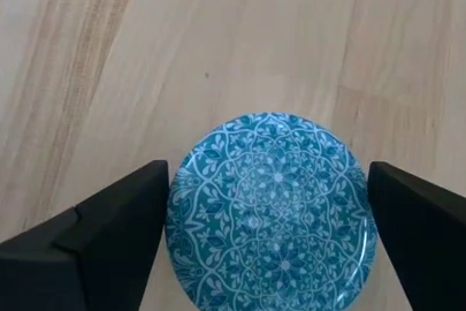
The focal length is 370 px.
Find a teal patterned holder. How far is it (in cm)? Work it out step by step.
Location: (272, 213)
Opposite edges: (167, 217), (373, 217)
Span in the image = 373 - 167 = 206 px
Real span: about 5.7 cm
Distance from the camera = focal length * real span / span in the image = 370 * 5.7 / 206 = 10.2 cm
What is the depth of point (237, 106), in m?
0.148
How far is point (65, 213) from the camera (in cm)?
7.2
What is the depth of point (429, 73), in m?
0.163
